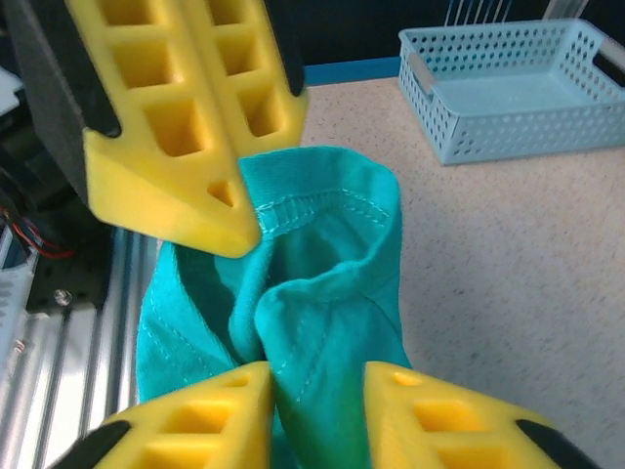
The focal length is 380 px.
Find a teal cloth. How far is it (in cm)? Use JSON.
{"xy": [307, 305], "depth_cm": 8.6}
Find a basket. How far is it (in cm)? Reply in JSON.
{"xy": [509, 90], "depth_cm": 59.7}
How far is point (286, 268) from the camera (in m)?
0.09
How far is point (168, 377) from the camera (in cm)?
9.6
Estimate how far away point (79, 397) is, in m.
0.31
